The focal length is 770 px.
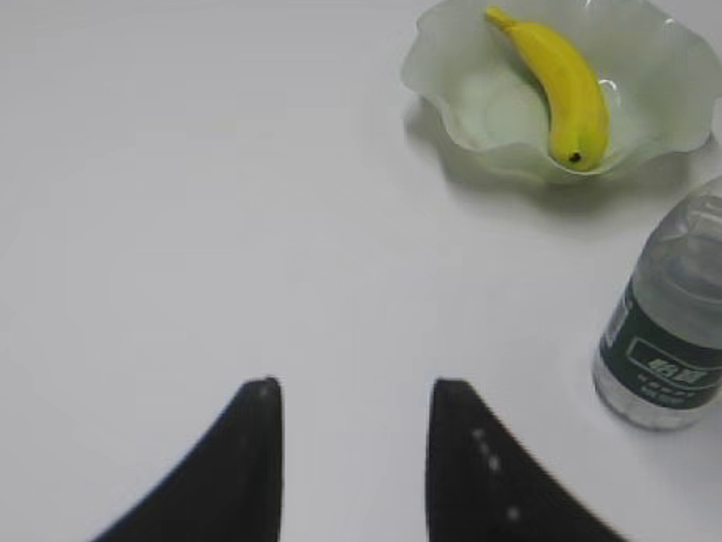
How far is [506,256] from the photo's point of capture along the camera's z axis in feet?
1.552

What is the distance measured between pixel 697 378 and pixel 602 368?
4.9cm

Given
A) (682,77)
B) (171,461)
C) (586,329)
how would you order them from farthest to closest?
(682,77) > (586,329) > (171,461)

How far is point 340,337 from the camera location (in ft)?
1.408

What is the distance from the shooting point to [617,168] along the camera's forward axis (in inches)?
19.57

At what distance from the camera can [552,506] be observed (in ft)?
0.276

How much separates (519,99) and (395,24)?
13.8 centimetres

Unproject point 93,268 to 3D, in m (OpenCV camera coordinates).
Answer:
(-0.160, -0.001, 0.458)

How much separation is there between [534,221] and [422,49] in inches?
5.78

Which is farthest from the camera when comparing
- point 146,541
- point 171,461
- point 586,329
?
point 586,329

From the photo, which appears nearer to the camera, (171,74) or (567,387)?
(567,387)

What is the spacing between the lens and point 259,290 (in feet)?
1.475

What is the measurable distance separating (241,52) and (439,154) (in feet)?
0.634

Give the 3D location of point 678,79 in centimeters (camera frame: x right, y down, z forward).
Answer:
(22.0, -13.3, 53.9)

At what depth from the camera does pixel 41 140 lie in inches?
20.94

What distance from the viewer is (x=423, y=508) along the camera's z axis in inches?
14.55

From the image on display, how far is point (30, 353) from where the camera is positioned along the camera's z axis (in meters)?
0.417

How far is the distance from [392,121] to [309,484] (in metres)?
0.281

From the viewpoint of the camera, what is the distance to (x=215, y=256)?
466 millimetres

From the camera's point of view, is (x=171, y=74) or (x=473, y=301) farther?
(x=171, y=74)

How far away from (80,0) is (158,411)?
42.1 cm

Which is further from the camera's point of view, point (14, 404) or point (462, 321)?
point (462, 321)

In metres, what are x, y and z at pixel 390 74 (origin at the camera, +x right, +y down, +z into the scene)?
(0.023, -0.153, 0.593)
